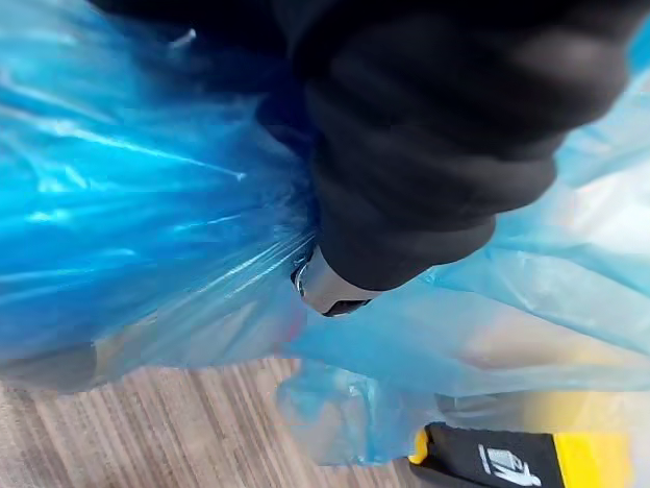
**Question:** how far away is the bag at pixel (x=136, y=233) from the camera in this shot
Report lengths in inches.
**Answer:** 4.5 in

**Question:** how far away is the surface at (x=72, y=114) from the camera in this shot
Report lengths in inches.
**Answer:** 4.1 in

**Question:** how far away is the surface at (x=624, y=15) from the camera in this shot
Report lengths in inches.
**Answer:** 1.9 in

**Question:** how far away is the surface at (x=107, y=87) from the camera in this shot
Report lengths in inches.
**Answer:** 4.0 in

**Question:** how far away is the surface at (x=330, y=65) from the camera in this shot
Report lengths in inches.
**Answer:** 2.8 in

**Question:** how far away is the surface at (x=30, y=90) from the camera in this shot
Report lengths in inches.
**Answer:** 3.8 in

